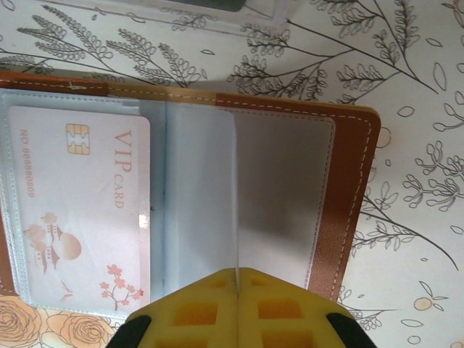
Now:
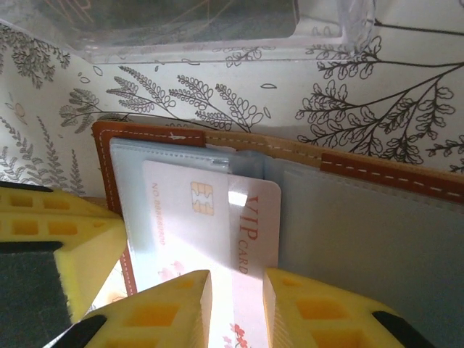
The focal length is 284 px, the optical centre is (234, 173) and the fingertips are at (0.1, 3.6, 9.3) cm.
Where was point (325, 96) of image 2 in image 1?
[251, 65]
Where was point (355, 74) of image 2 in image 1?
[272, 53]
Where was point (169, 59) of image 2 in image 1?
[112, 10]
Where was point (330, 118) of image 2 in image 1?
[253, 83]
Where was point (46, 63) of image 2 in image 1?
out of view
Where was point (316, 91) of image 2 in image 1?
[244, 61]
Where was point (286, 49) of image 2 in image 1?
[225, 23]
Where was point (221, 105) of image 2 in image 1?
[162, 63]
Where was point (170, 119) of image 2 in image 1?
[103, 71]
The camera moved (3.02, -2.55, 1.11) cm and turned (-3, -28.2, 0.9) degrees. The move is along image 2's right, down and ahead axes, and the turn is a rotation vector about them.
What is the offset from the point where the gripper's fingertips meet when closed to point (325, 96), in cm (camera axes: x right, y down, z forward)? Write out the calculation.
Same point in image 1: (251, 65)
Lens distortion: small
Corrected for the turn = (251, 65) rotated by (3, 28.2, -0.9) degrees = (409, 25)
Parallax in x = 409 - 325 = 84 px
Pixels from centre = 409 - 234 = 175 px
Depth = (focal length * move right - pixels from centre * move ahead) / parallax = (284 * 3.02 - 175 * 1.11) / 84 = (857.68 - 194.25) / 84 = 663.43 / 84 = 7.9 cm
Right of the camera = (x - centre x) * depth / focal length = (325 - 234) * 7.9 / 284 = 2.5 cm
Down from the camera = (y - centre y) * depth / focal length = (96 - 173) * 7.9 / 284 = -2.1 cm
Offset = (right, down, depth) - fingertips = (2.5, -2.1, 7.9) - (0.1, 3.6, 9.3) = (2.4, -5.7, -1.4) cm
Between the fingers? no
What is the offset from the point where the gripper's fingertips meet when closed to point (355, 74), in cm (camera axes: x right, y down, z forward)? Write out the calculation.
Same point in image 1: (272, 53)
Lens distortion: small
Corrected for the turn = (272, 53) rotated by (3, 28.2, -0.9) degrees = (440, 3)
Parallax in x = 440 - 355 = 85 px
Pixels from centre = 440 - 234 = 206 px
Depth = (focal length * move right - pixels from centre * move ahead) / parallax = (284 * 3.02 - 206 * 1.11) / 85 = (857.68 - 228.66) / 85 = 629.02 / 85 = 7.4 cm
Right of the camera = (x - centre x) * depth / focal length = (355 - 234) * 7.4 / 284 = 3.2 cm
Down from the camera = (y - centre y) * depth / focal length = (74 - 173) * 7.4 / 284 = -2.6 cm
Offset = (right, down, depth) - fingertips = (3.2, -2.6, 7.4) - (0.1, 3.6, 9.3) = (3.1, -6.2, -1.9) cm
Between the fingers? no
